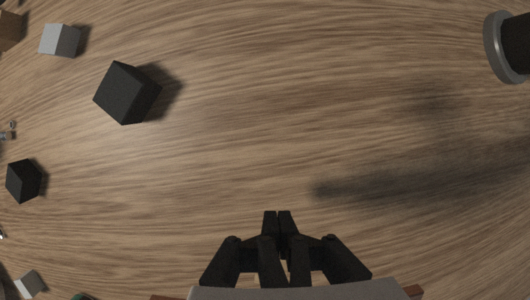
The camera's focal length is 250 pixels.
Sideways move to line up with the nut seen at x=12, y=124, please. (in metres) 0.317 m to the left.
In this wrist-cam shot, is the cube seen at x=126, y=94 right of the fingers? Nope.
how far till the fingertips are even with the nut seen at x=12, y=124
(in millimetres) 61 mm ahead.
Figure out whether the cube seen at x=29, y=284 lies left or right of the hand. The cube seen at x=29, y=284? left.
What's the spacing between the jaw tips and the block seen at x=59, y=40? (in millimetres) I estimate 240 mm.
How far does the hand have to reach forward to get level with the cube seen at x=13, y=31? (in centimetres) About 4.9 cm along the axis.
